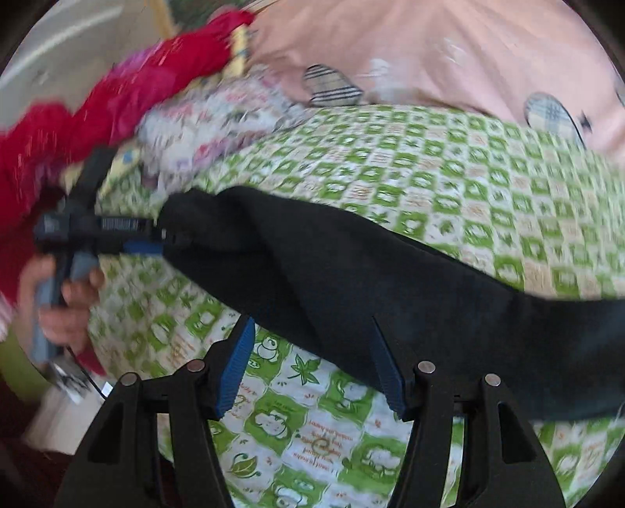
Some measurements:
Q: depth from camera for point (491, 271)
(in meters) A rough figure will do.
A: Looks like 0.17 meters.
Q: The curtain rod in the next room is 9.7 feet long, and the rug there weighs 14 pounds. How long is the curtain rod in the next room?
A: 9.7 feet
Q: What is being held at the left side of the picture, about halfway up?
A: It is a hand-held gripper tool with a grey handle.
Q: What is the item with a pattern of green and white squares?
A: A bedsheet
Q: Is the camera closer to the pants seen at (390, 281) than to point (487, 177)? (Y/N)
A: Y.
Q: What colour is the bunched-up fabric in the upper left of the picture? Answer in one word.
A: Red
